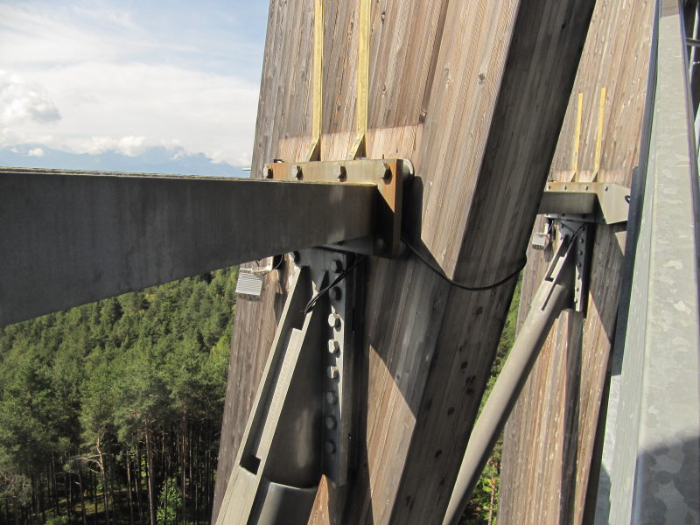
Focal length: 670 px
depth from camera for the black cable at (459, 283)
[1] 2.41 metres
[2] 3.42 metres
[1] 2.41 metres
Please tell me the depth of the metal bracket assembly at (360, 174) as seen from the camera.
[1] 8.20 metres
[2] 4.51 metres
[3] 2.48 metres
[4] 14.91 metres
[3] 2.48 metres
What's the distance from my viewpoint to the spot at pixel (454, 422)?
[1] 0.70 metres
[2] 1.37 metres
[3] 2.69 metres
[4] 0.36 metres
[3] 2.69 metres
